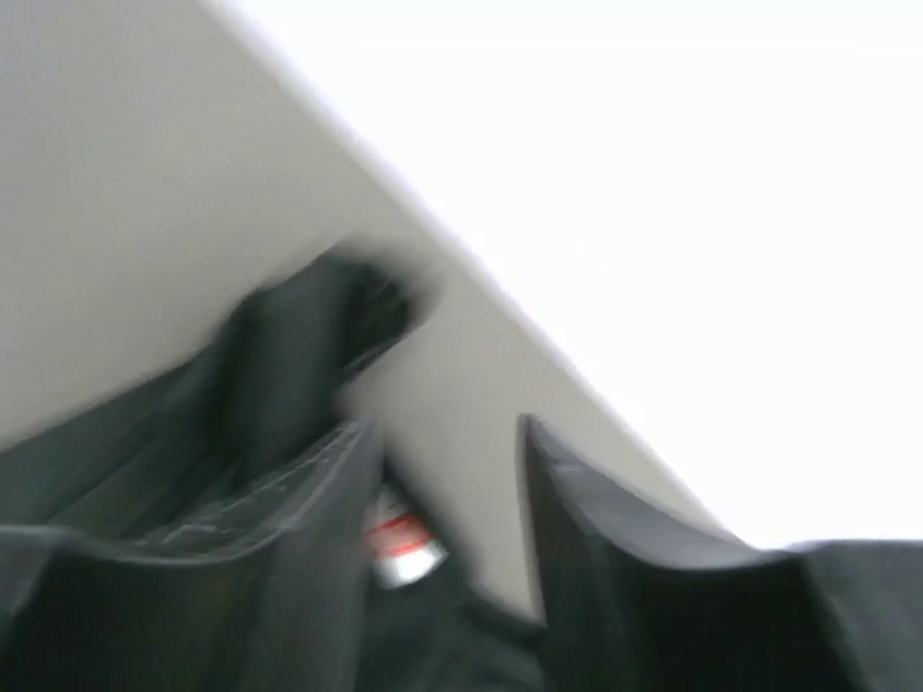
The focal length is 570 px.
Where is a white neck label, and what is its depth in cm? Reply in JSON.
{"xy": [397, 537], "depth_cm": 18.2}
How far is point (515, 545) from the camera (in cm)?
21.9
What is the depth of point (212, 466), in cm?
15.6
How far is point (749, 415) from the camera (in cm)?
24.2
